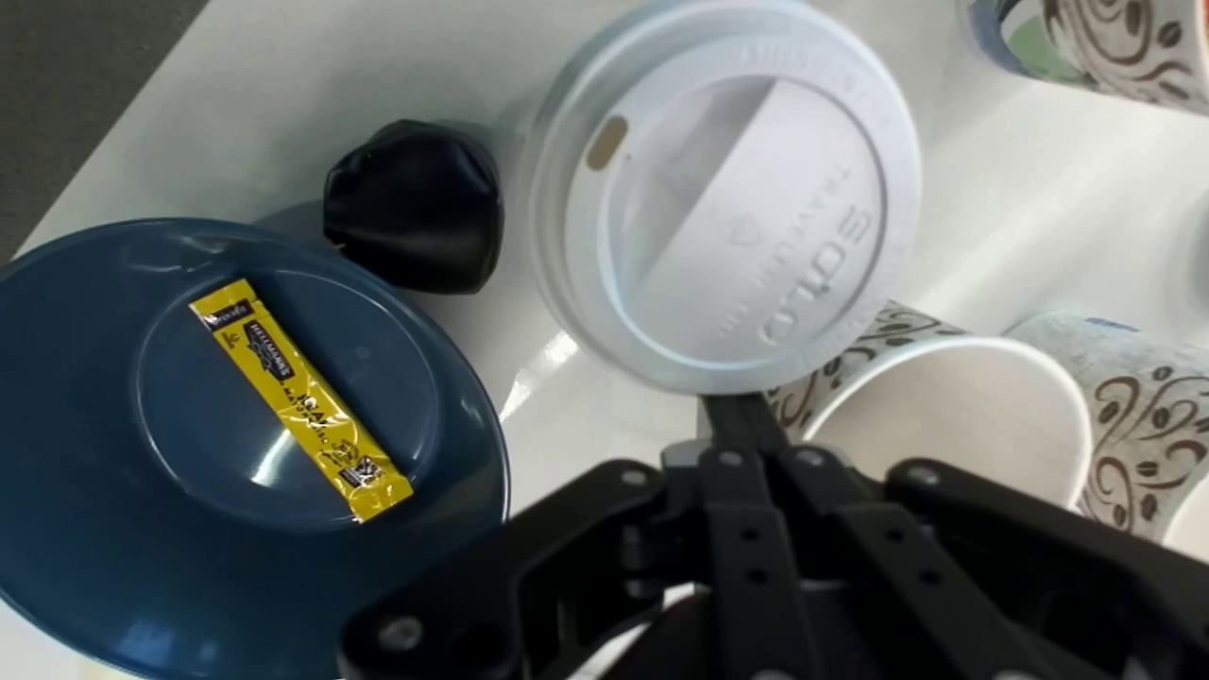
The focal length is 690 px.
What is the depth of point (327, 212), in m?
0.200
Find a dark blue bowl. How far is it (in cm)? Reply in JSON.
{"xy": [191, 560], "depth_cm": 26.9}
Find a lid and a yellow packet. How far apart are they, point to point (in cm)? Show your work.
Lid: at (723, 152), depth ≈ 13.8 cm
Yellow packet: at (333, 437), depth ≈ 27.0 cm
Gap across the image ≈ 15.0 cm
Depth gap = 27.0 - 13.8 = 13.2 cm
Distance = sqrt(gap across the image^2 + depth gap^2) = sqrt(15.0^2 + 13.2^2) = 20.0 cm
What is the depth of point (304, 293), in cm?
25.6
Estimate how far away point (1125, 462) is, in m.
0.223
